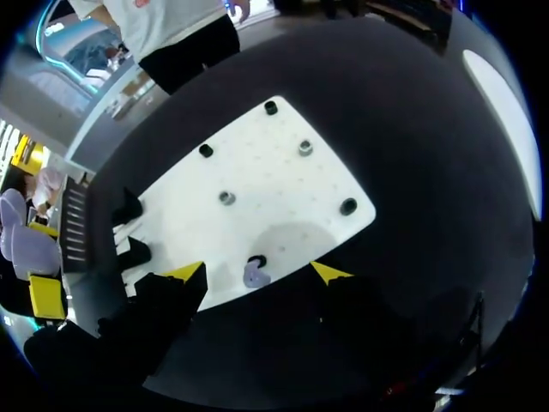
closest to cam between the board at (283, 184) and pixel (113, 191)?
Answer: The board at (283, 184).
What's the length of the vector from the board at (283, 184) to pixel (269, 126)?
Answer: 6.4 cm.
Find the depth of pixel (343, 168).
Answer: 13.6 cm.
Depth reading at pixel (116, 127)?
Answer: 130.0 cm.
